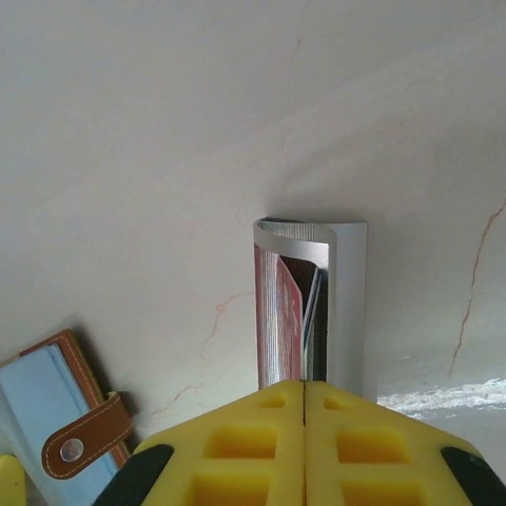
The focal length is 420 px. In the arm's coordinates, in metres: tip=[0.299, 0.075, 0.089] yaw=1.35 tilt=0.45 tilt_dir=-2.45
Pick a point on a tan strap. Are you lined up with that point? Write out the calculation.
Tan strap: pixel (99, 429)
Going straight down, the gripper lands at: (374, 301)
Offset right in the picture ≈ -0.131 m
Offset up in the picture ≈ -0.078 m
Picture right, in the arm's axes = (cos(yaw), sin(yaw)) = (cos(1.35), sin(1.35)) = (0.219, 0.976)
Picture up, in the arm's axes = (-sin(yaw), cos(yaw)) = (-0.976, 0.219)
Move = offset right × picture right + offset up × picture up = -0.131 × (0.219, 0.976) + (-0.078) × (-0.976, 0.219) = (0.047, -0.145) m
Target = tip + move = (0.299, 0.075) + (0.047, -0.145) = (0.346, -0.070) m
Distance to move = √(0.047² + (-0.145)²) = 0.152 m
Lined up (within 0.02 m)? 0.152 ≥ 0.02, so no
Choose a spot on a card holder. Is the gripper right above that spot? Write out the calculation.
Card holder: pixel (39, 408)
Going straight down, the gripper lands at: (374, 301)
Offset right in the picture ≈ -0.194 m
Offset up in the picture ≈ -0.088 m
Picture right, in the arm's axes = (cos(yaw), sin(yaw)) = (cos(1.35), sin(1.35)) = (0.219, 0.976)
Picture up, in the arm's axes = (-sin(yaw), cos(yaw)) = (-0.976, 0.219)
Move = offset right × picture right + offset up × picture up = -0.194 × (0.219, 0.976) + (-0.088) × (-0.976, 0.219) = (0.043, -0.209) m
Target = tip + move = (0.299, 0.075) + (0.043, -0.209) = (0.342, -0.134) m
Distance to move = √(0.043² + (-0.209)²) = 0.213 m
Lined up (within 0.02 m)? 0.213 ≥ 0.02, so no
